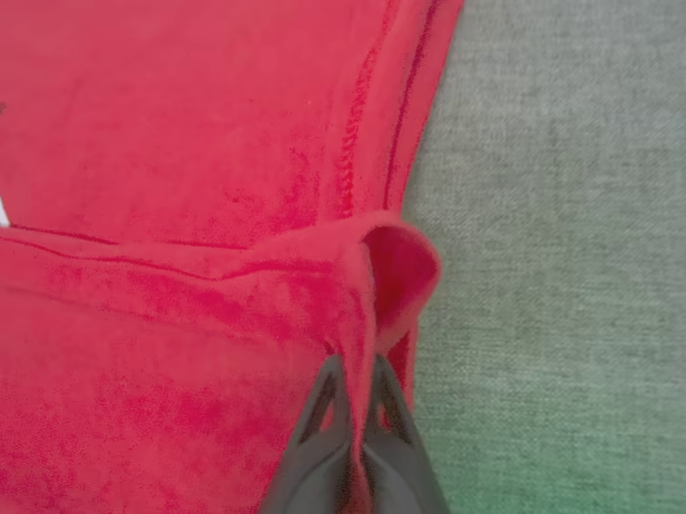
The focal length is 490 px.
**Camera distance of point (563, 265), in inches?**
About 4.5 in.

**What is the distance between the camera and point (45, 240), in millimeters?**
The camera is 137 mm from point (45, 240).

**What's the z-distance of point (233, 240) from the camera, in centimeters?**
It's roughly 12.8 cm from the lens.

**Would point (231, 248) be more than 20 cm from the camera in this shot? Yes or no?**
No.

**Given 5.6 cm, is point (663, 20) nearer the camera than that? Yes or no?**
No.

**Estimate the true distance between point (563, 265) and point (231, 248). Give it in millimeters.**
About 82 mm, straight-line.

